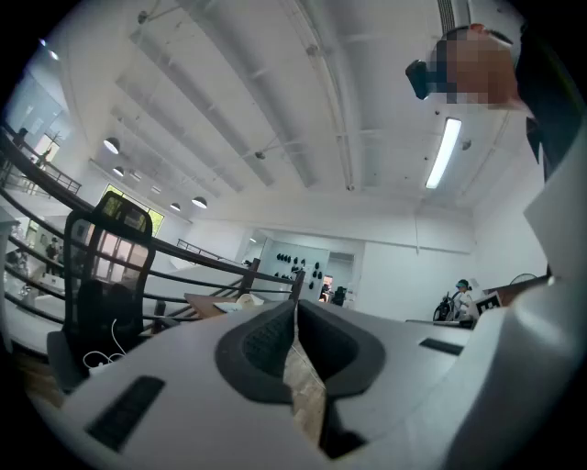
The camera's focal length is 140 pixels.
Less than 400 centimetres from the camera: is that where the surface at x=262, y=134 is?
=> yep
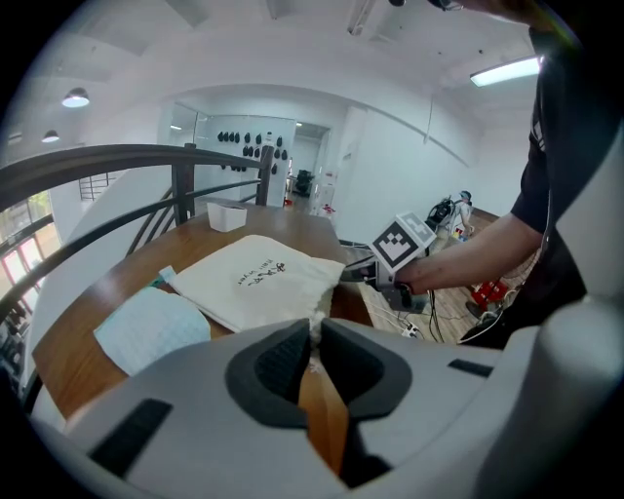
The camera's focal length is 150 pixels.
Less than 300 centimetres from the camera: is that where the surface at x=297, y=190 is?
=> nope
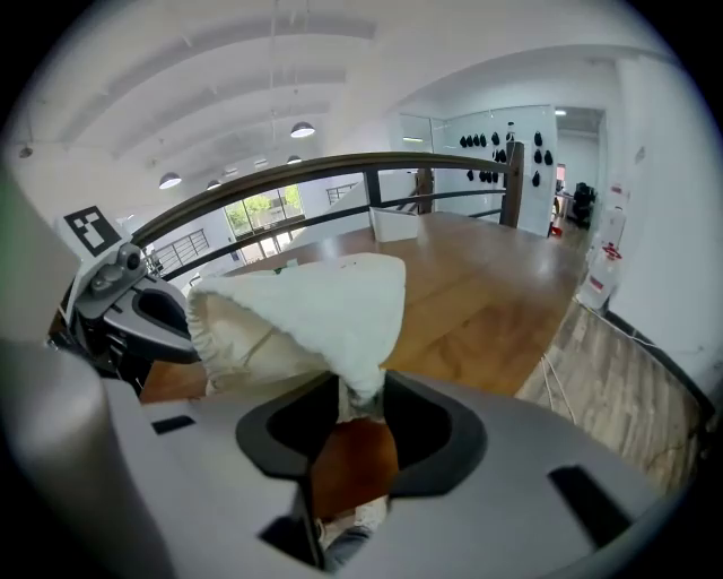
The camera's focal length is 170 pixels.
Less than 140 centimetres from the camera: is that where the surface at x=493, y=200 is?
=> nope
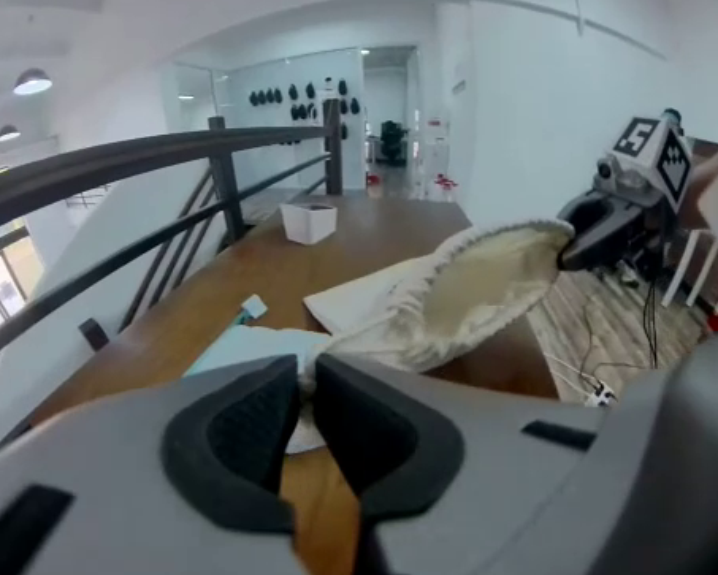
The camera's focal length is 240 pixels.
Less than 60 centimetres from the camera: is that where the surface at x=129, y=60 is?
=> nope
